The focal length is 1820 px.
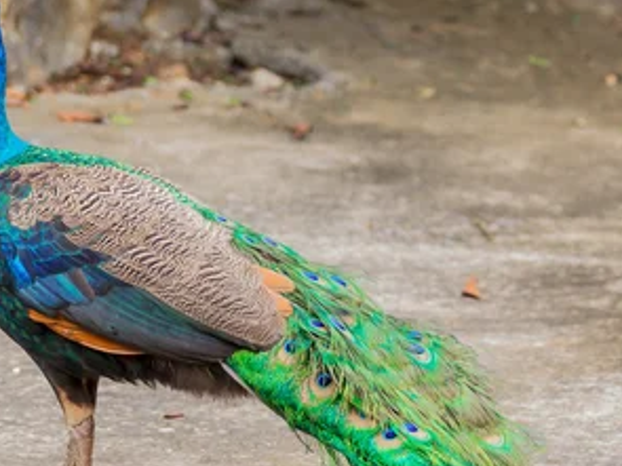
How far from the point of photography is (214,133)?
33.4 feet

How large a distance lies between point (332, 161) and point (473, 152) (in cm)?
88

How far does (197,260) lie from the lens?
187 inches

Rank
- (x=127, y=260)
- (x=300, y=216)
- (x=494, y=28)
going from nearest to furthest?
(x=127, y=260) < (x=300, y=216) < (x=494, y=28)

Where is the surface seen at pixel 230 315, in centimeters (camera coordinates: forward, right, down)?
(464, -20, 21)

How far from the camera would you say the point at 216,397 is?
495 centimetres

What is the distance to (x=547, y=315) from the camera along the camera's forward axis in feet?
24.7

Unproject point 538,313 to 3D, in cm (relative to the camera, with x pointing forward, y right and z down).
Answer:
(755, 95, 33)

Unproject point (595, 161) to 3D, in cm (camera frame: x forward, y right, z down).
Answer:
(1009, 158, -40)

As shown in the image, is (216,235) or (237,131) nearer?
(216,235)

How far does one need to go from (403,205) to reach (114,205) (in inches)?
173

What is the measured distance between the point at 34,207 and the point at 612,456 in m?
2.23

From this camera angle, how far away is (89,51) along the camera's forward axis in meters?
11.5

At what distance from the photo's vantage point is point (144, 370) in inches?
192

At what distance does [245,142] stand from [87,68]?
1.66 m

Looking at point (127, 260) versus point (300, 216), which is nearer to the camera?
point (127, 260)

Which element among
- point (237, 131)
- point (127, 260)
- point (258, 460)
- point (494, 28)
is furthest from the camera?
point (494, 28)

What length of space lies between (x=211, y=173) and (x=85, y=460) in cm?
442

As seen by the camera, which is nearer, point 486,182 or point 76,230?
point 76,230

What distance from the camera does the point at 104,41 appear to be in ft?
38.3

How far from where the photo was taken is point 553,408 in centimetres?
643

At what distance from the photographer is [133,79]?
442 inches

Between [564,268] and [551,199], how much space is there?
1191 mm
